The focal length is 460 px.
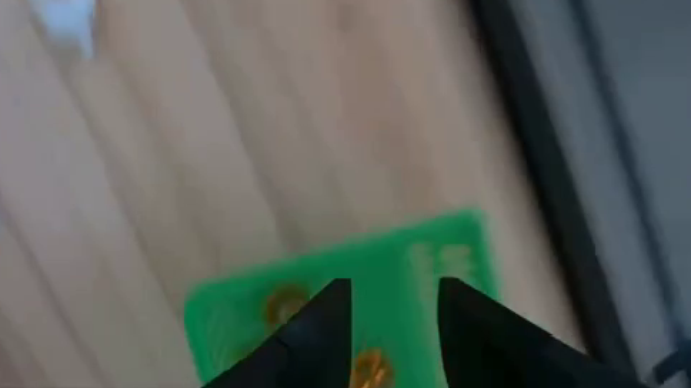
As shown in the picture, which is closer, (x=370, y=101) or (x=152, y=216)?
(x=152, y=216)

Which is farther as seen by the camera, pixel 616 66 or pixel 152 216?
pixel 616 66

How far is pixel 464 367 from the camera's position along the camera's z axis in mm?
84

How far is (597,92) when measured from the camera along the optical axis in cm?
27.9

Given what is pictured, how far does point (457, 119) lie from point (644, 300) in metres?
0.168

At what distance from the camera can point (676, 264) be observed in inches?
11.60

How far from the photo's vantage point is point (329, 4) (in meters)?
0.222

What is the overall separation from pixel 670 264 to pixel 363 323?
0.709 feet

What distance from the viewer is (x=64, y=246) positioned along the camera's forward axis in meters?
0.181

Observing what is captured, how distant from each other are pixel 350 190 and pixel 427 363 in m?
0.093

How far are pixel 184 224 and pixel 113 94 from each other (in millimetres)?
60

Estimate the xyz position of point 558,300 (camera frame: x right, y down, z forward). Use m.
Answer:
(0.122, 0.061, 0.260)

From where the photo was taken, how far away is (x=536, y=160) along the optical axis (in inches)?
9.69

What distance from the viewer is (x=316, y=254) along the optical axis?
0.212 metres

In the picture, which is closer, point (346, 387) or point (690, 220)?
point (346, 387)

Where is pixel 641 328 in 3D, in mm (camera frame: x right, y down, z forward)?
(176, 80, 269)

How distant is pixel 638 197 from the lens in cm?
28.6

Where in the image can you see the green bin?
(430, 267)
